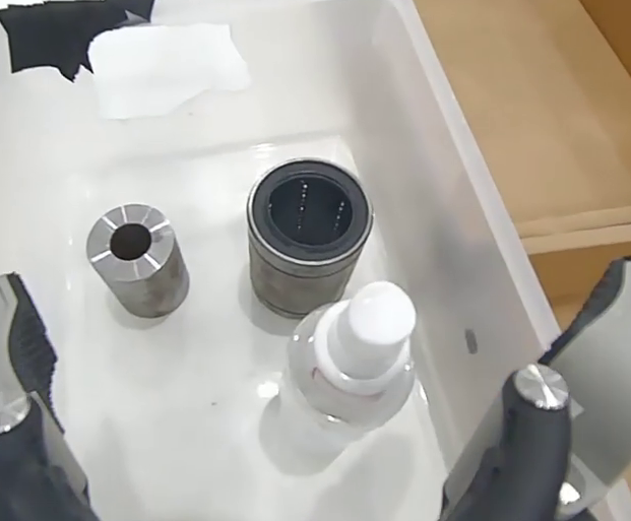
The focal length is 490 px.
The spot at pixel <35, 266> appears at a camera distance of 24.2 cm.
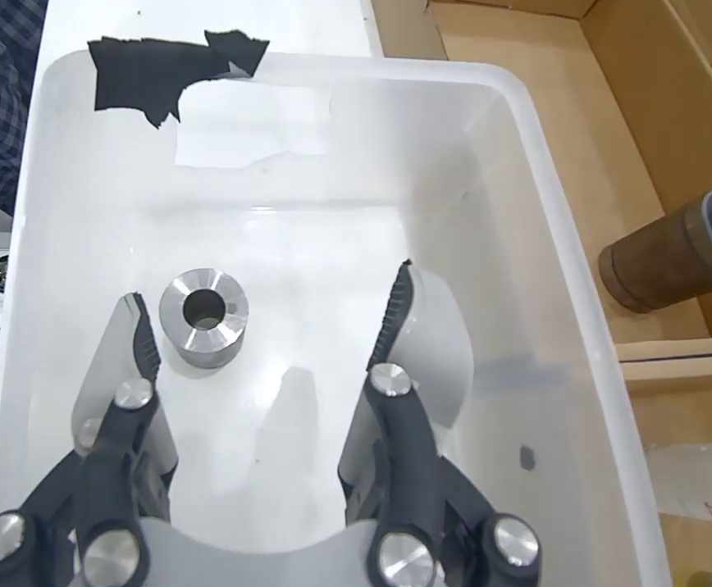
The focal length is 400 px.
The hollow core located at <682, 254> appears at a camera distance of 24.2 cm.
